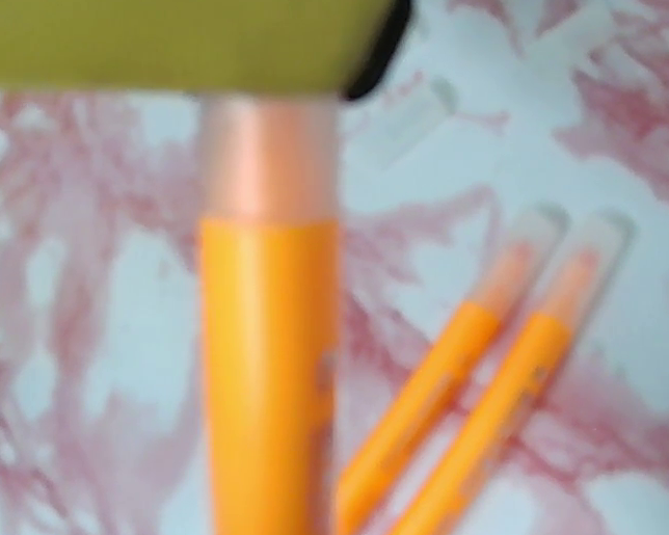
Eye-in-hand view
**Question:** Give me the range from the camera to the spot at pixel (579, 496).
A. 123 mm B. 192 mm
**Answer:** B

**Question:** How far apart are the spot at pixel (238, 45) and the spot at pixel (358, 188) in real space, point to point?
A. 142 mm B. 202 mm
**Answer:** B

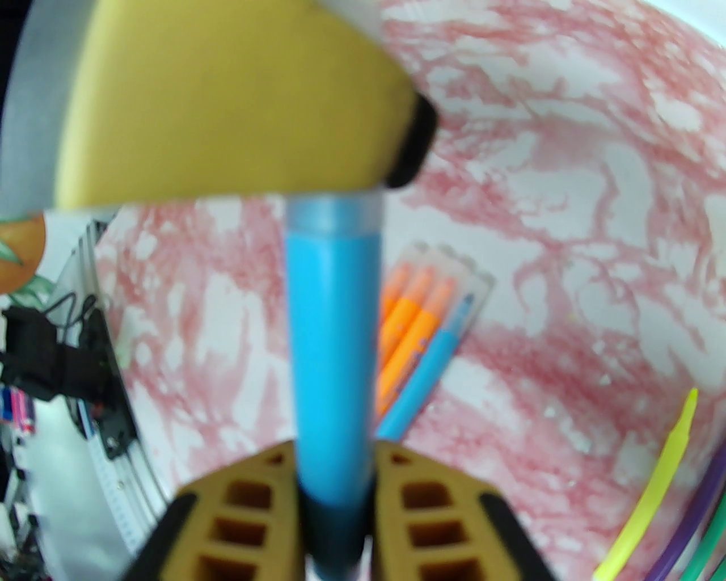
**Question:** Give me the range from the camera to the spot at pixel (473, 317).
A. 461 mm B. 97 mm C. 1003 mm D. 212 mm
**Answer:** D

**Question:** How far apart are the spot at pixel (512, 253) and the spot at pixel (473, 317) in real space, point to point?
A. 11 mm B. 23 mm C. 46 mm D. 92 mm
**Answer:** C

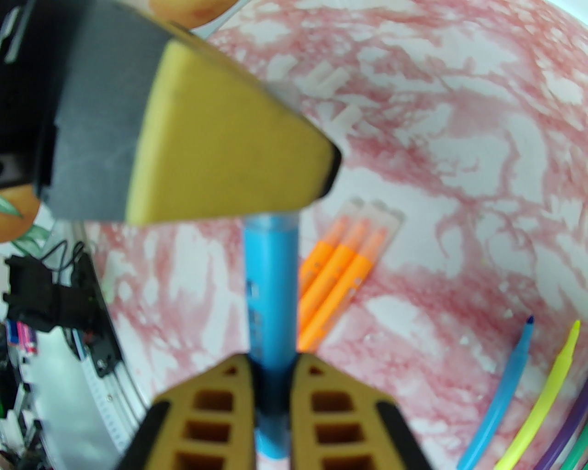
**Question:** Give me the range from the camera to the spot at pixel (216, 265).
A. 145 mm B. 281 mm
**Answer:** B

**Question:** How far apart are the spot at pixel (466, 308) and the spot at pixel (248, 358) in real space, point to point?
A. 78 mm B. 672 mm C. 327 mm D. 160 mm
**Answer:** D

